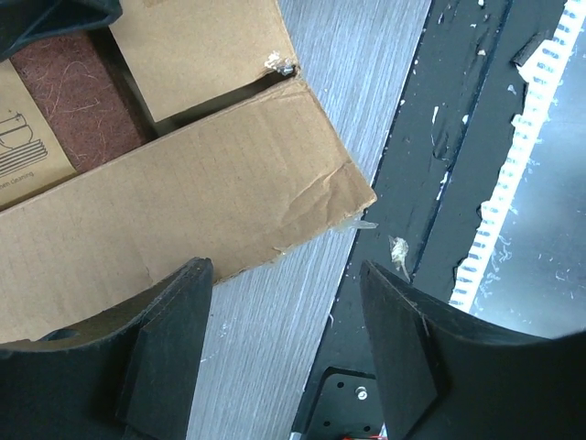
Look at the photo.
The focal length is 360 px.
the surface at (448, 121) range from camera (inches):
11.2
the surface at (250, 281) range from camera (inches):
11.3
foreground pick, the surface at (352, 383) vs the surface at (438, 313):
surface at (438, 313)
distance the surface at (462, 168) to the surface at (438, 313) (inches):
9.5
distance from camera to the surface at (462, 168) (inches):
11.6
